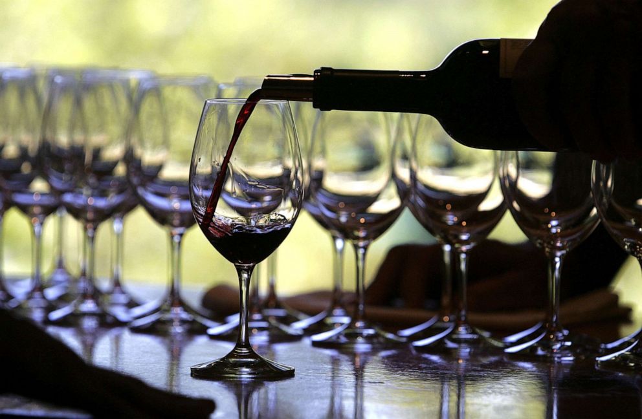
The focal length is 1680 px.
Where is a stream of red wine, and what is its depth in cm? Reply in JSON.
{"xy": [228, 154], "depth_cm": 117.6}
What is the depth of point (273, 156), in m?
1.183
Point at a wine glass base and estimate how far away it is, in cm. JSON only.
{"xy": [243, 368], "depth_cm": 117.7}
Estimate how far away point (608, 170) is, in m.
1.246
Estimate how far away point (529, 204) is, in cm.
130.9
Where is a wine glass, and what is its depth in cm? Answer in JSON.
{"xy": [246, 204], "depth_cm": 117.5}
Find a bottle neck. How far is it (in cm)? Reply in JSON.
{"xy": [355, 89], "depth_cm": 120.6}
